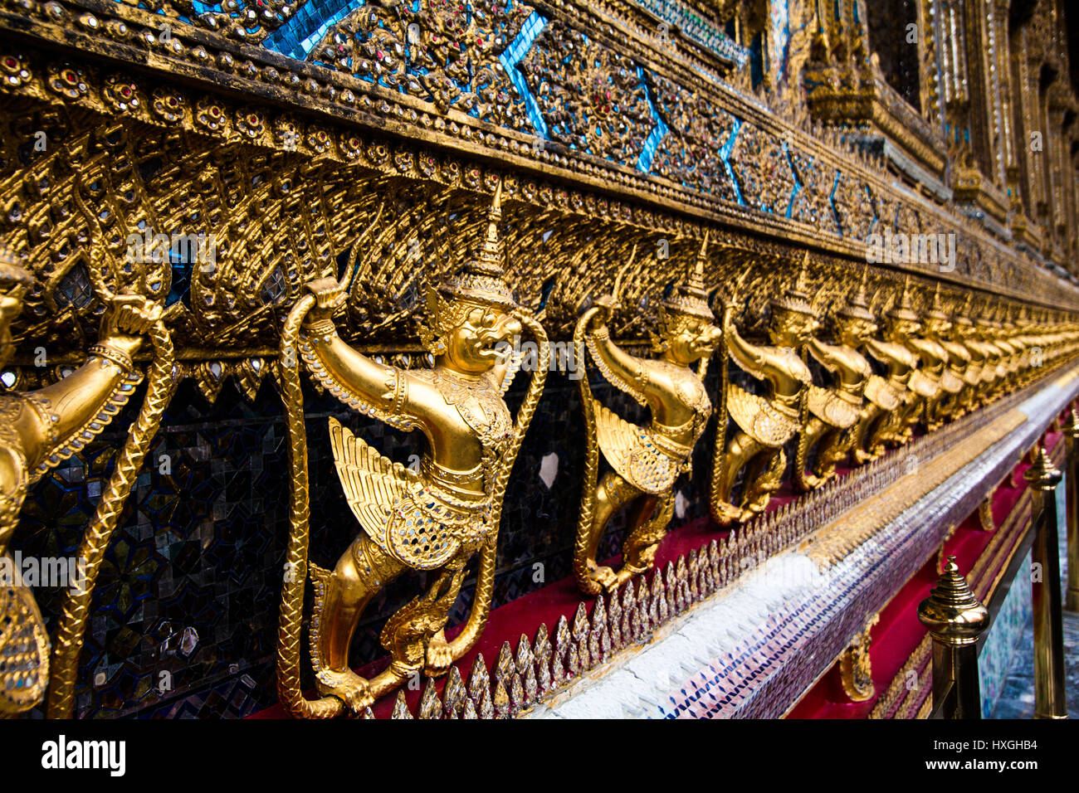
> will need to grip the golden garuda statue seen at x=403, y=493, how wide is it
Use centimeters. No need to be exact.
Just about 37 cm.
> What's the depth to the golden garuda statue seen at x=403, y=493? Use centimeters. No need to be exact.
Its depth is about 155 cm.
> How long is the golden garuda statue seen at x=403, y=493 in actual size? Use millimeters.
Approximately 937 mm.
